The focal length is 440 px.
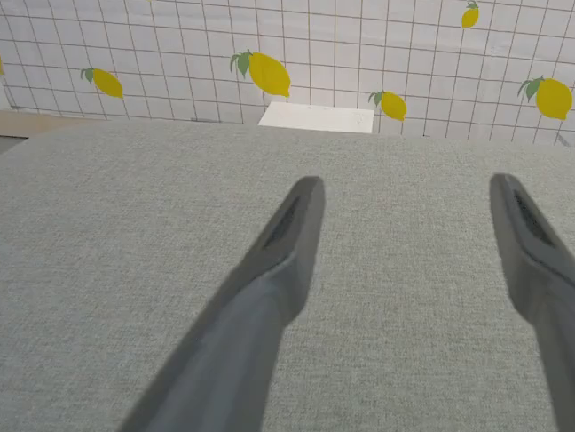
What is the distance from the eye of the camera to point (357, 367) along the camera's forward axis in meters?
0.216

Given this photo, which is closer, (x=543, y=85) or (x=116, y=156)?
(x=116, y=156)

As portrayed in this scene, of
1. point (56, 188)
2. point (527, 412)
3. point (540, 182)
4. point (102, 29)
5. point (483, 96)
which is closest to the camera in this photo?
point (527, 412)

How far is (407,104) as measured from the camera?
883mm

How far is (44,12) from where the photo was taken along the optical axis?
36.25 inches

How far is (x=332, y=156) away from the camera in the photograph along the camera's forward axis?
0.373 metres

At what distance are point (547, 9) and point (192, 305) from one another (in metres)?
0.807

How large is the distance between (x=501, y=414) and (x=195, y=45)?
878mm

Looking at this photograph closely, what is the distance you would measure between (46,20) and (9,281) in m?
0.833

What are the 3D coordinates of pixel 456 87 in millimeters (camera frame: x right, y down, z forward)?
(343, -264, 834)

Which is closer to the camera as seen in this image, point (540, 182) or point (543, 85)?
point (540, 182)

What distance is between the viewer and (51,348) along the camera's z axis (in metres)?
0.247

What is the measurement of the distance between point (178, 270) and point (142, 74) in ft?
2.627

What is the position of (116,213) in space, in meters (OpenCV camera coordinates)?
(-0.113, -0.003, 0.331)

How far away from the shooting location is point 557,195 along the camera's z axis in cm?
30.5

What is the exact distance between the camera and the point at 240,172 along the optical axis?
0.361 m

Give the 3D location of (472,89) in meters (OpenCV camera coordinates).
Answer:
(0.376, -0.260, 0.829)

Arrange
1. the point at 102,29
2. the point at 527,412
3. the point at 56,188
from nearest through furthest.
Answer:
1. the point at 527,412
2. the point at 56,188
3. the point at 102,29

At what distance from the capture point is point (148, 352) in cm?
23.8

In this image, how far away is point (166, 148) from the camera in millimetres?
408

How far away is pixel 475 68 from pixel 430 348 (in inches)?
29.47

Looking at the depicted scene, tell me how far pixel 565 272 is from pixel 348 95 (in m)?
0.858

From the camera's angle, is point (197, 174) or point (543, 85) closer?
point (197, 174)
